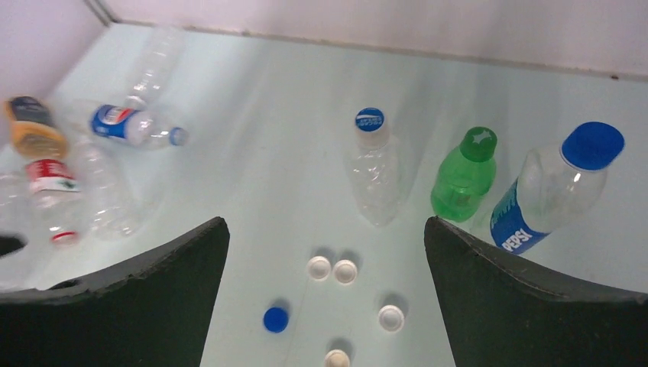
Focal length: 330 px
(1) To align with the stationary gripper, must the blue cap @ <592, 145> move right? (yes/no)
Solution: No
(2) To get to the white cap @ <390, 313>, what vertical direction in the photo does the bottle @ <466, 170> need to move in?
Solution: Down
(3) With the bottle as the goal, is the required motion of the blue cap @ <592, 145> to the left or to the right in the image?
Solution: Left
